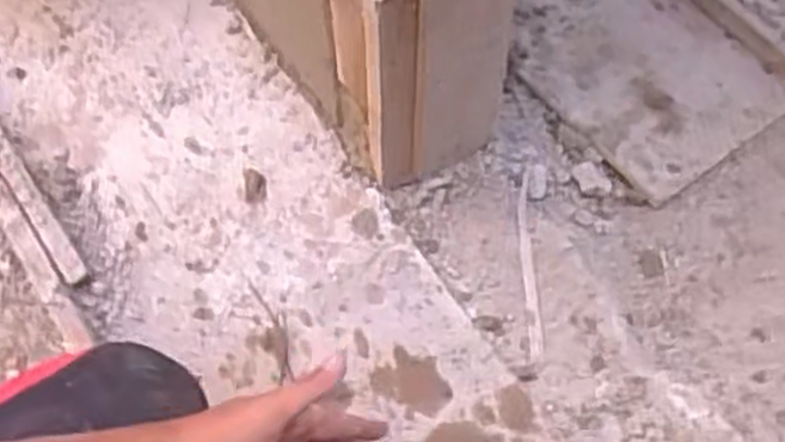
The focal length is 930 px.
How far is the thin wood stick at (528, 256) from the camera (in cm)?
89.3
